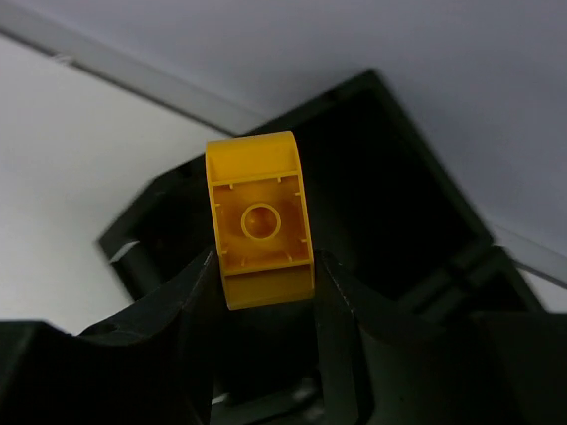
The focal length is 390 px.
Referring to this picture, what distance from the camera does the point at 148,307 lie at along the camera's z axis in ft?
0.29

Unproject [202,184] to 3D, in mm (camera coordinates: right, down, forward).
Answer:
(-41, -14, 195)

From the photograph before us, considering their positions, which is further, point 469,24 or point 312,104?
point 312,104

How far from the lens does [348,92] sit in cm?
21.2

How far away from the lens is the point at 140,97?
0.27 m

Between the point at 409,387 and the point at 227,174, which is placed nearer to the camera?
the point at 409,387

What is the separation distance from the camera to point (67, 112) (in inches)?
9.86

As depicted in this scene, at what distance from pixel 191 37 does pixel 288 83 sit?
0.07 meters

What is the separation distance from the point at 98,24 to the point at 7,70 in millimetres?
68

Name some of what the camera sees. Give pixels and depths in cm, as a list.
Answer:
- black plastic tray (401, 194): 23.9 cm
- yellow plastic brick (257, 218): 13.5 cm

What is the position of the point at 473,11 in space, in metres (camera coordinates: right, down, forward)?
(0.081, -0.086, 0.166)

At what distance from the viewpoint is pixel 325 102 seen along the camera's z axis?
209 millimetres

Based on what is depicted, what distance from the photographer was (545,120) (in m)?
0.21

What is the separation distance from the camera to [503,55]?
18.0cm

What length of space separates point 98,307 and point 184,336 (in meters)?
0.17

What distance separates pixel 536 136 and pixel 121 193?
0.25 m

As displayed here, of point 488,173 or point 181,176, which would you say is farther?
point 488,173

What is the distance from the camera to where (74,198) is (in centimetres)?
23.9
